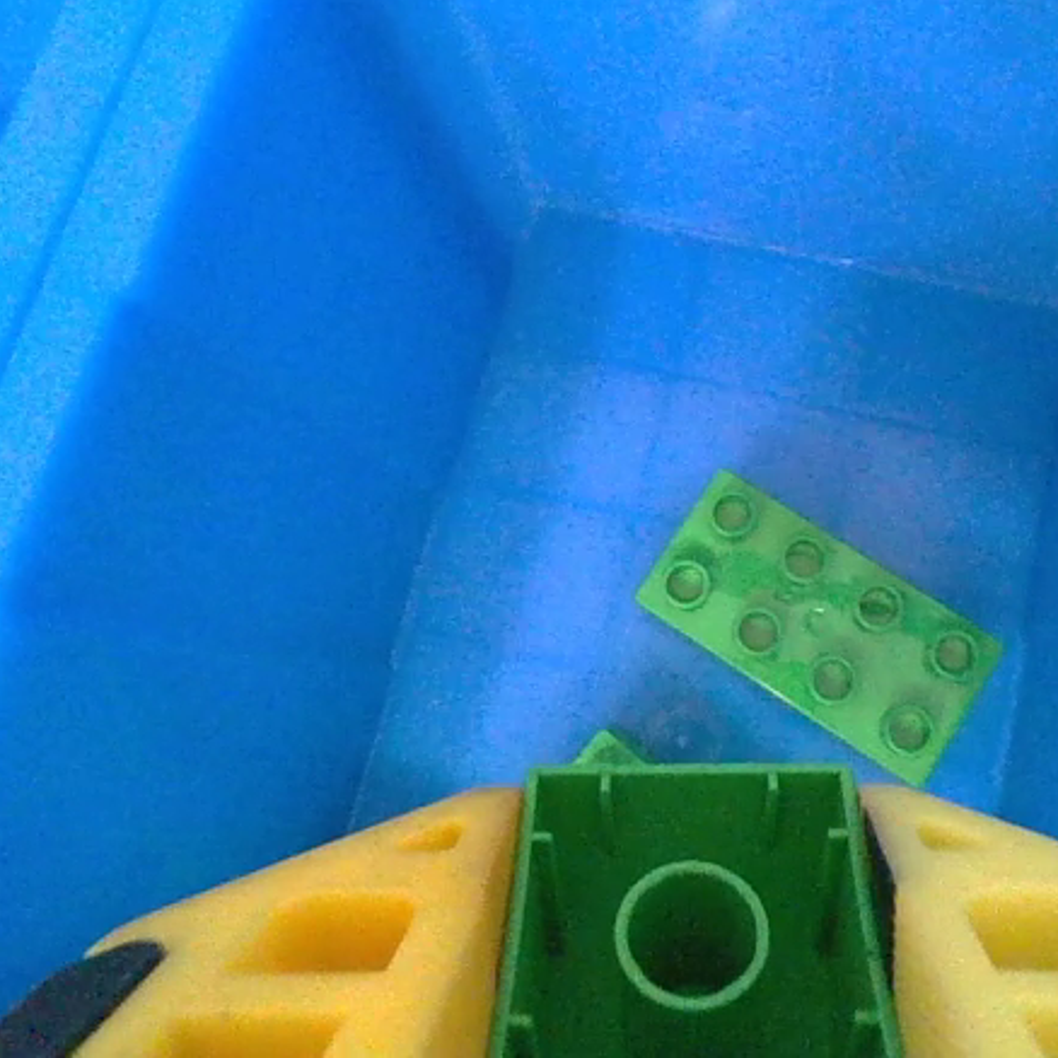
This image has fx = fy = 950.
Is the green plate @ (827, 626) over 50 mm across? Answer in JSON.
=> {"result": false}
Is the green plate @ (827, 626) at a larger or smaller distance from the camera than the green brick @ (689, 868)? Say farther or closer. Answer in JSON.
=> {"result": "farther"}
